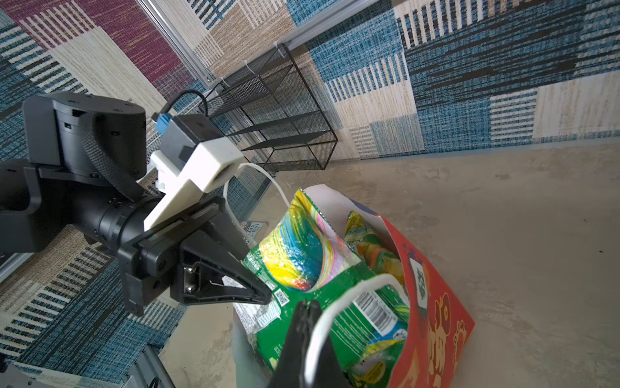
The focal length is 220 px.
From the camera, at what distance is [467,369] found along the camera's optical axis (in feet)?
0.980

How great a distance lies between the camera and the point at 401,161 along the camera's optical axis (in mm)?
617

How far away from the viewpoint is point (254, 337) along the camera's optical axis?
0.626 feet

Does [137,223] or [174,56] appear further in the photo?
[174,56]

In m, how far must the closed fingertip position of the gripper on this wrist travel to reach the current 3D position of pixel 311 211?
0.088

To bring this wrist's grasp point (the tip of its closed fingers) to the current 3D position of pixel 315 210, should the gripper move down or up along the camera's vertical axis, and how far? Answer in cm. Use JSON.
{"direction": "up", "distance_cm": 3.6}

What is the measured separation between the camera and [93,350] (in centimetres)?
59.0

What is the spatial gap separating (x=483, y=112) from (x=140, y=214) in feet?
2.094

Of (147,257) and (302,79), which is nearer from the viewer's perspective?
(147,257)

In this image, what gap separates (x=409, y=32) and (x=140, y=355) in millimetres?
1065

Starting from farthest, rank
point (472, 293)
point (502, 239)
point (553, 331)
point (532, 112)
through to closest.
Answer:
1. point (532, 112)
2. point (502, 239)
3. point (472, 293)
4. point (553, 331)

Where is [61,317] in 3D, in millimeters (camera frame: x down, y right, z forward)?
(297, -616, 547)

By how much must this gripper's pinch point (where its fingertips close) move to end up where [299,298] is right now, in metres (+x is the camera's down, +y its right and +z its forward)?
(0.028, -0.004, 0.077)

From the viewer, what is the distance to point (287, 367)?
61 mm

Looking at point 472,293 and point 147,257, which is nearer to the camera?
point 147,257

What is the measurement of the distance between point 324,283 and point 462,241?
36.5cm

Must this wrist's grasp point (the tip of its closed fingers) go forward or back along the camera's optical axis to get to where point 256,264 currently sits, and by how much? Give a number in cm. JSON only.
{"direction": "forward", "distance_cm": 8.6}

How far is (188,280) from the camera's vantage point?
18.1 cm

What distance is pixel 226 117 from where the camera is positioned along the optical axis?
0.863 m

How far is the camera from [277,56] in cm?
55.4

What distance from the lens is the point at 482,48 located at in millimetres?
408

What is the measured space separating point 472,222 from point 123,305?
0.920 meters

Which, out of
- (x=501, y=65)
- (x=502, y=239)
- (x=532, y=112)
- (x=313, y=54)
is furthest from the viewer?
(x=313, y=54)

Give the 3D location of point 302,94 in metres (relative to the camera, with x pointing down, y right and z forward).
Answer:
(-0.275, -0.012, 0.663)

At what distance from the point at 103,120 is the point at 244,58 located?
585 millimetres

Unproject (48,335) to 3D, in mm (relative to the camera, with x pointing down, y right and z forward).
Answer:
(329, -630, 530)

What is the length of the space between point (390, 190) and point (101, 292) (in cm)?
83.2
